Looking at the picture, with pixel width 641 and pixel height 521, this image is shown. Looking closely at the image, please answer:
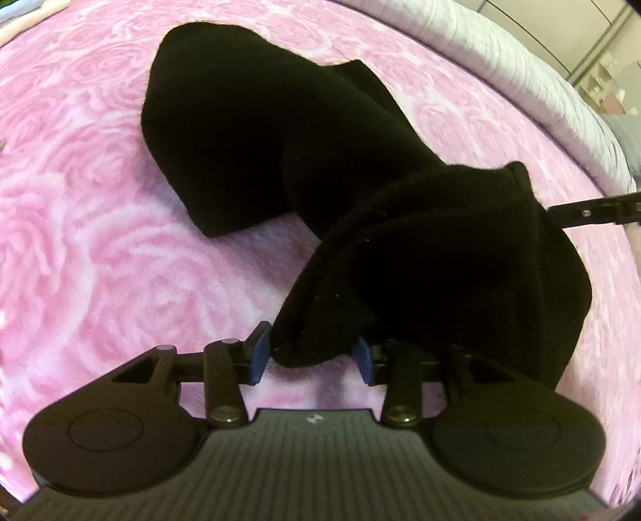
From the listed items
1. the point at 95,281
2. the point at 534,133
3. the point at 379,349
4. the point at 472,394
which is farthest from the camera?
the point at 534,133

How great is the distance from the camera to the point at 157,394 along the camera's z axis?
61mm

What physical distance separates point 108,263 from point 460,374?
0.186 meters

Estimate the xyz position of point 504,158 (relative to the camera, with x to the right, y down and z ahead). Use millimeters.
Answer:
(317, -162, 407)

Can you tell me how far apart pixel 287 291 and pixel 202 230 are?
0.212 ft

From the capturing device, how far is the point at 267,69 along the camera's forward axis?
5.16 inches

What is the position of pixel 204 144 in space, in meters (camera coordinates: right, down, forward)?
(-0.061, -0.061, 0.149)

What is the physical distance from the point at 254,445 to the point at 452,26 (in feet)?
2.730

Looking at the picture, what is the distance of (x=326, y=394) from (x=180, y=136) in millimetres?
170

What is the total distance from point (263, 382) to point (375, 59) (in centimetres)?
48.3

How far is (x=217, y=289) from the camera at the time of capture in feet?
0.552

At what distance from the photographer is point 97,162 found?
6.94 inches

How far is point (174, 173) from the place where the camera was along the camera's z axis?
6.33 inches

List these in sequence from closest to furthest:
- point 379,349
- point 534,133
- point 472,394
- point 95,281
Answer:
1. point 472,394
2. point 379,349
3. point 95,281
4. point 534,133

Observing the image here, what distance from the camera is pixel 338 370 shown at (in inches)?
6.66

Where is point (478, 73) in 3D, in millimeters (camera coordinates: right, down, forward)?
(417, -463, 569)

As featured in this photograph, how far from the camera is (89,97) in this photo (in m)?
0.203

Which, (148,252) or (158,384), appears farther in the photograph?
(148,252)

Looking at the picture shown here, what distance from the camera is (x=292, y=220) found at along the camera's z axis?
205mm

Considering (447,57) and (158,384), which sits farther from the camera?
(447,57)

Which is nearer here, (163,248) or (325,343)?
(325,343)

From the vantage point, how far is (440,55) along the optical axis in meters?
0.552

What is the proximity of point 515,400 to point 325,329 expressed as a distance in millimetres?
79
